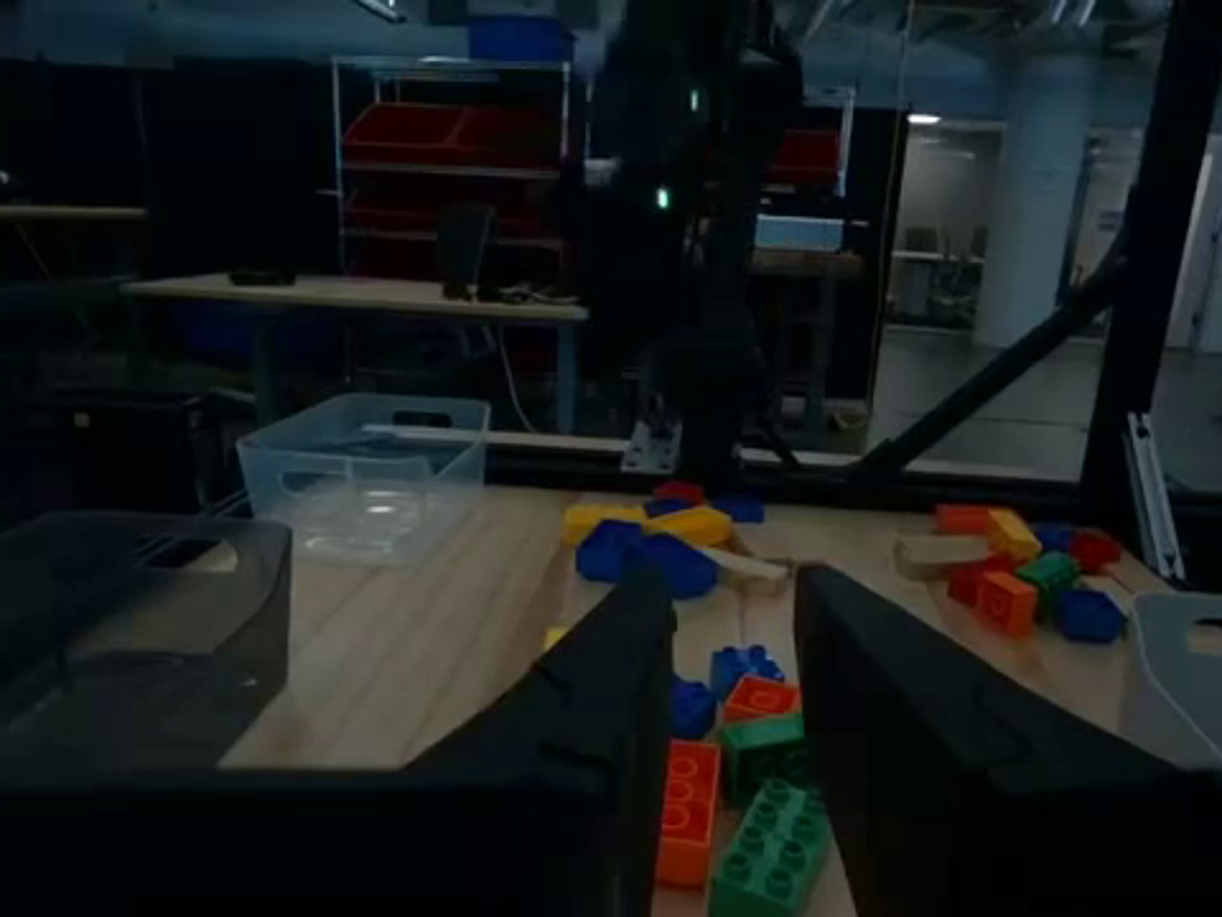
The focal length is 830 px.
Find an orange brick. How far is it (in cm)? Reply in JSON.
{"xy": [693, 755], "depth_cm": 36.7}
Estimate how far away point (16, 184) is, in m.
3.16
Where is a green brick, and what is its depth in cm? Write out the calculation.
Pixel: (767, 869)
Edges: (734, 842), (816, 877)
Size in pixels = sqrt((816 - 734)^2 + (877 - 842)^2) = 89 px
Real size ≈ 3.3 cm
Depth = focal length * real size / size in pixels = 830 * 3.3 / 89 = 30.8 cm
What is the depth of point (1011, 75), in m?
3.90
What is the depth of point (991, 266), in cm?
404.3
